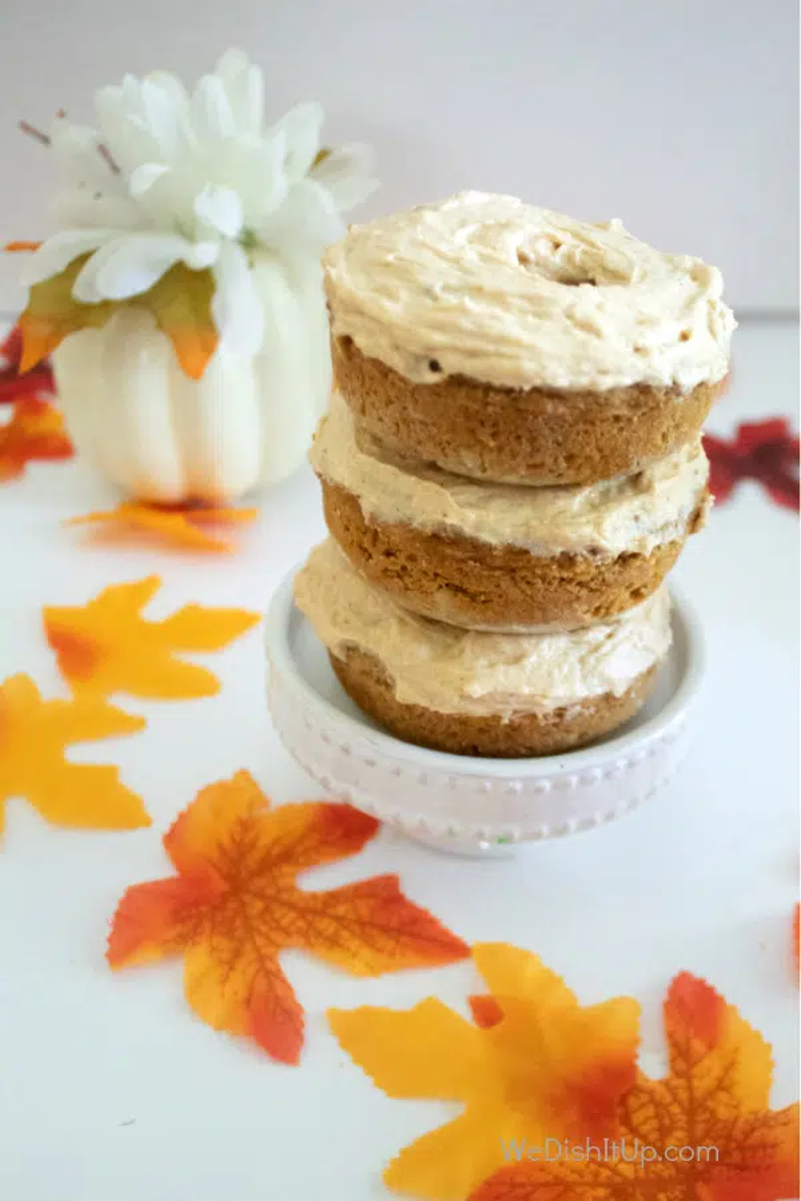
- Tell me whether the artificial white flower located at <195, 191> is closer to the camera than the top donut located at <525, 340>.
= Nope.
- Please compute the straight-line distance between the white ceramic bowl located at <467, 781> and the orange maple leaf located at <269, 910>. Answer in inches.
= 2.2
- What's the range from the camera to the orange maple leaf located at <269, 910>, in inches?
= 15.0
